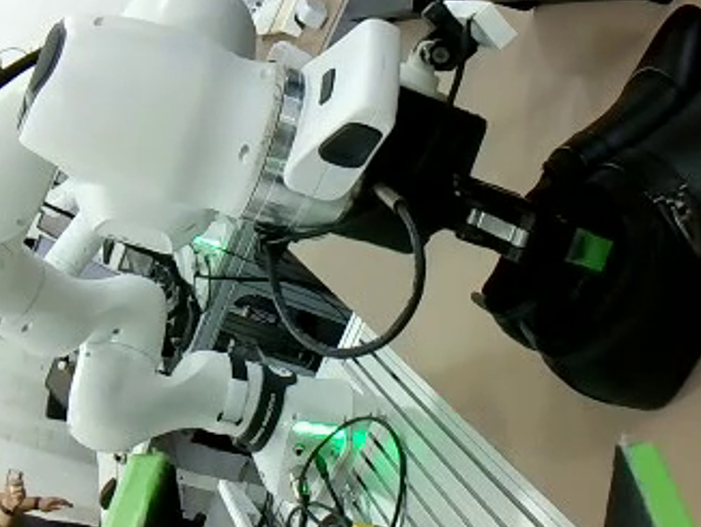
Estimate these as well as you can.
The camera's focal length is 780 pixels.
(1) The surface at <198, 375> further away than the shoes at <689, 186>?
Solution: yes
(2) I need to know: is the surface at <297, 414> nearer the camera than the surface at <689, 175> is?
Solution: no
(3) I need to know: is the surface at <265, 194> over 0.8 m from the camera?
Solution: no
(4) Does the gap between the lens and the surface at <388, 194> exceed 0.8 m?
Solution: no
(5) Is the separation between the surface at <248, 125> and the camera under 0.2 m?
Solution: no
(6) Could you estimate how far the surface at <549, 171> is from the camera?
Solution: 0.488 m
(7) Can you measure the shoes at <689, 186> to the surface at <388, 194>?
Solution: 0.173 m
